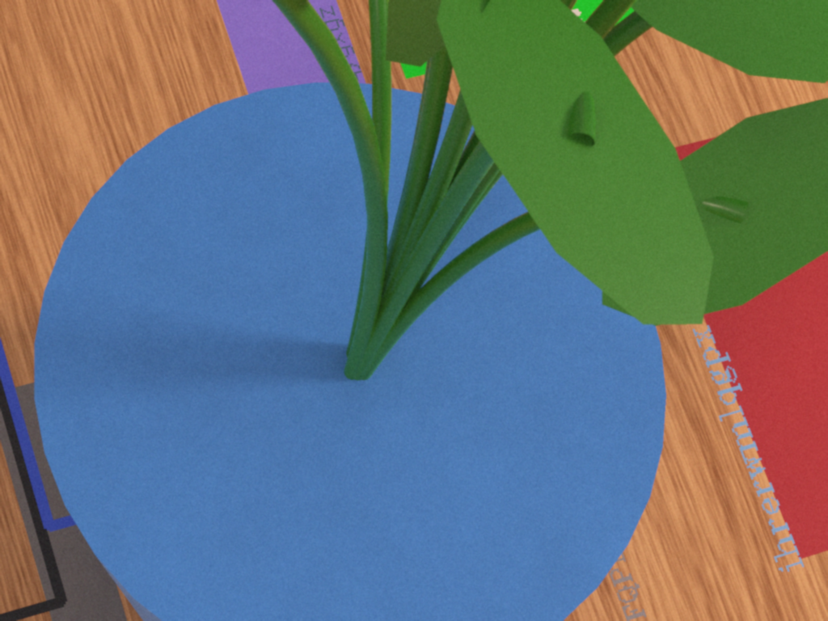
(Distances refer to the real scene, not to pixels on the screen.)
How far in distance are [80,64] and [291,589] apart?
23.9 centimetres

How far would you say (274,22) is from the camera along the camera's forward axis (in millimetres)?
650

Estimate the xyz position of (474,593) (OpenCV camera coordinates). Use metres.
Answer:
(0.014, 0.063, 0.459)

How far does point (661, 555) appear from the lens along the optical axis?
611mm

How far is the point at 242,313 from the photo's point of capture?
0.47m

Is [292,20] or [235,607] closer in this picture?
[292,20]

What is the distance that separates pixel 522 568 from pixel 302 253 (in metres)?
0.09

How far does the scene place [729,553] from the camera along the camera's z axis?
2.020 ft

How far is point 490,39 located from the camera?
259mm

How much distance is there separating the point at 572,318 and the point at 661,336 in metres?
0.15

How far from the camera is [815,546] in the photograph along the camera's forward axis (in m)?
0.62

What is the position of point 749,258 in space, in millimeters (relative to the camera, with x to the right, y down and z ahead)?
(58, -9, 350)

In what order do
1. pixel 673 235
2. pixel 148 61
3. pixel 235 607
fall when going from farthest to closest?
pixel 148 61 → pixel 235 607 → pixel 673 235

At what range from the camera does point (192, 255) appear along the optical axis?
0.47m

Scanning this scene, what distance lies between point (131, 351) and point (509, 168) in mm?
224

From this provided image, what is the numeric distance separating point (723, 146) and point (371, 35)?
0.09 meters

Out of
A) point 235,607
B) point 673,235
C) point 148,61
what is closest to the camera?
point 673,235

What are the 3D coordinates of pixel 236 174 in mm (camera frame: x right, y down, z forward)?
(-42, -32, 484)

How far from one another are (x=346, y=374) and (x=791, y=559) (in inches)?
8.12

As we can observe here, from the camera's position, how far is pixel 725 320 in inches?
25.29

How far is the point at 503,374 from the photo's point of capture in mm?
479

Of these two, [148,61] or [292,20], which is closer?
[292,20]
